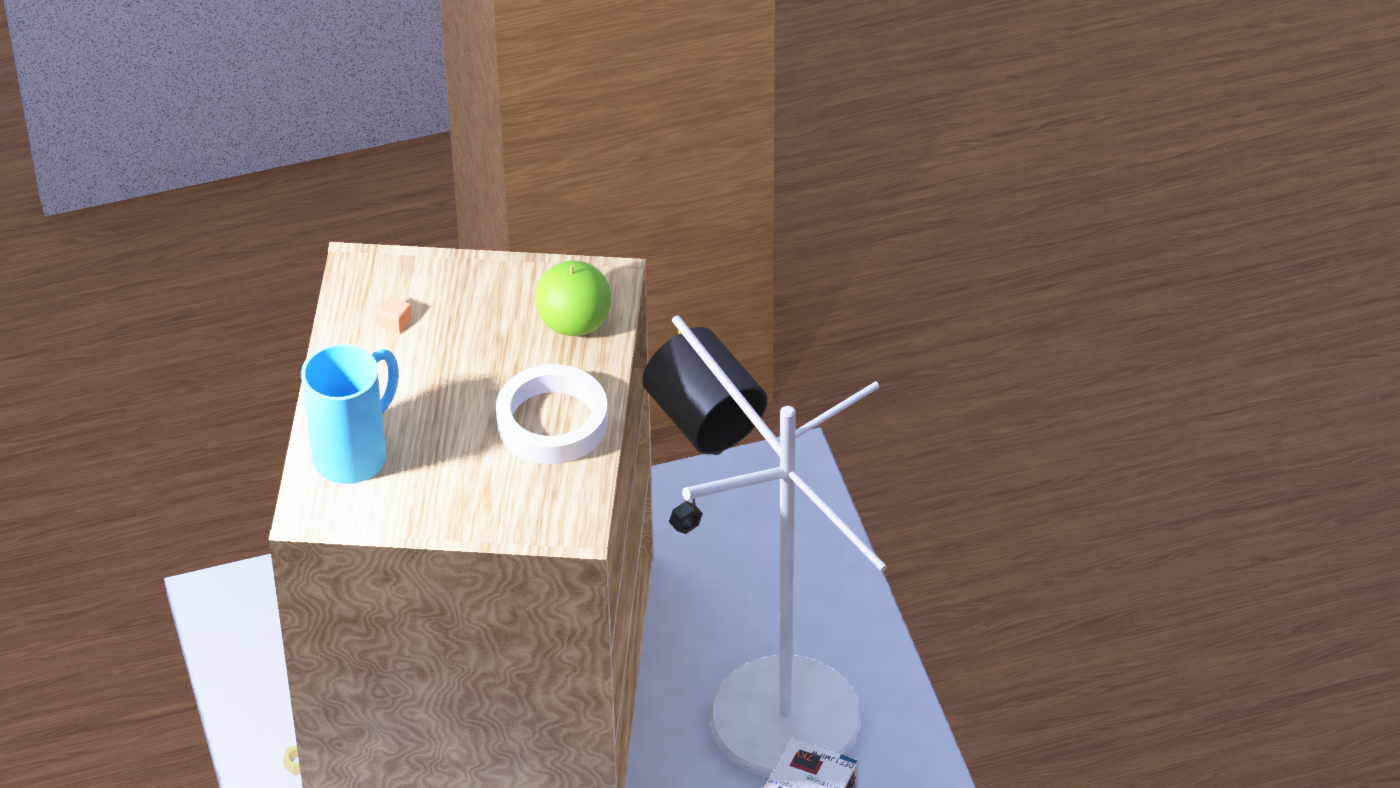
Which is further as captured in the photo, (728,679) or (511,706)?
(728,679)

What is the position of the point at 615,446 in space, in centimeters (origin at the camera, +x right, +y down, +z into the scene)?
(-7.7, 4.8, 372.4)

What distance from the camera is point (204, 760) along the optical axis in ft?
16.606

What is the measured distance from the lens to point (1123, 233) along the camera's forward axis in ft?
18.578

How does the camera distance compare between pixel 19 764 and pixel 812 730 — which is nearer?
pixel 812 730

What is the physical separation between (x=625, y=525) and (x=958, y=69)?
7.132ft

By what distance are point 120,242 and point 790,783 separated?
209.7cm

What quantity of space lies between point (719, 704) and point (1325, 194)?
1.955 meters

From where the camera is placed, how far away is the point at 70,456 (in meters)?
5.403

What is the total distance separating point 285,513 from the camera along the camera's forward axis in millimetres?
3674

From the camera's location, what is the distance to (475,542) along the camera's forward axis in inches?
143.61

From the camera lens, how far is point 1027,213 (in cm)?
569.1

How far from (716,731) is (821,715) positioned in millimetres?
105

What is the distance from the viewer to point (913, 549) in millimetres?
5280

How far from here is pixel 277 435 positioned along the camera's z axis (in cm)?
542.5

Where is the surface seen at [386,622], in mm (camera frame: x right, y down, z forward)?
(-286, 208, 3725)

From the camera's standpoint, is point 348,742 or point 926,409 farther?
point 926,409

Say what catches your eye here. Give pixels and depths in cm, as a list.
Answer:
- cube (394, 315): 380.7 cm
